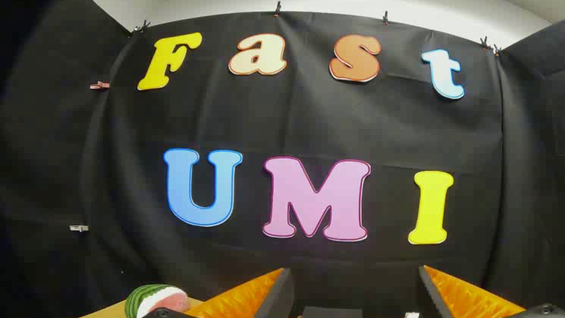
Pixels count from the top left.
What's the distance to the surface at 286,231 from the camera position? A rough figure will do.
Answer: 823 millimetres.
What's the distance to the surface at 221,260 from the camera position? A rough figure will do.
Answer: 837 millimetres.
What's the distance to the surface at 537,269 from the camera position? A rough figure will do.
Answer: 444 millimetres.
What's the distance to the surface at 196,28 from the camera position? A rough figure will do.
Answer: 1062 millimetres.
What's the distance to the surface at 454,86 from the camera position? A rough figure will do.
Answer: 838 millimetres.
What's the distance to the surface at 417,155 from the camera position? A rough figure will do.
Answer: 806 millimetres.
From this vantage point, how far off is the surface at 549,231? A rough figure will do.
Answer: 453 millimetres.
